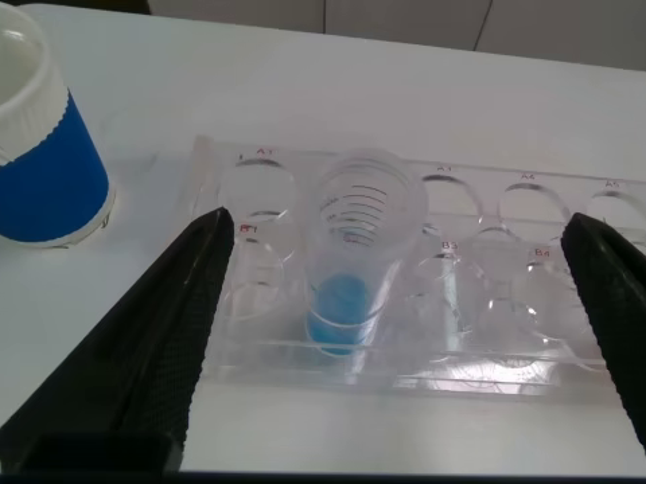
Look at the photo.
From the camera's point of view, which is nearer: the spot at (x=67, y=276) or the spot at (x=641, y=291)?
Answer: The spot at (x=641, y=291), by the look of it.
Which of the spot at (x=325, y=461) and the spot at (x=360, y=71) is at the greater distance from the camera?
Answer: The spot at (x=360, y=71) is more distant.
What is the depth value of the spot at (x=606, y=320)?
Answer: It's 9.2 cm away.
